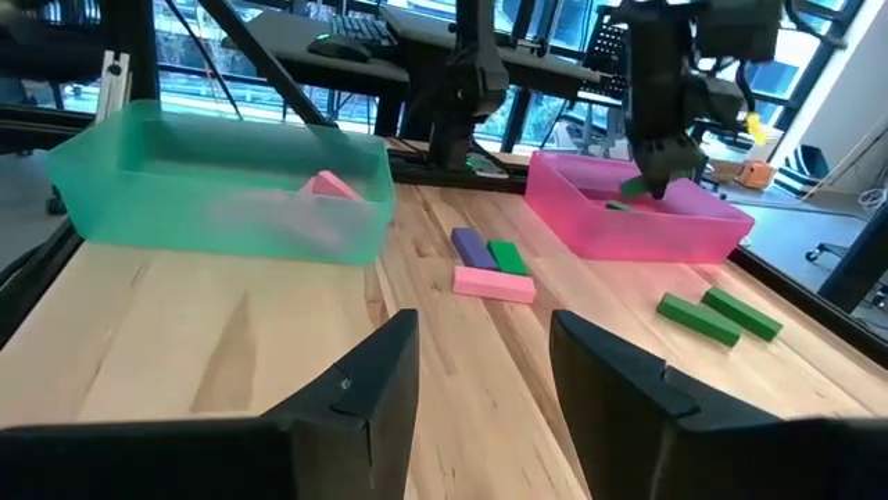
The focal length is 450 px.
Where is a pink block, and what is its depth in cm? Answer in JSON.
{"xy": [486, 284], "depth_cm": 40.2}
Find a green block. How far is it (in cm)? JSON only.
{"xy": [686, 313], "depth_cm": 43.8}
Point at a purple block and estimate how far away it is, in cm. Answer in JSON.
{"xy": [466, 240], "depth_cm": 46.5}
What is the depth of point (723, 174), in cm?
438.8
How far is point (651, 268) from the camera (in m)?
0.537
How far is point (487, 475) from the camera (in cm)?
25.3
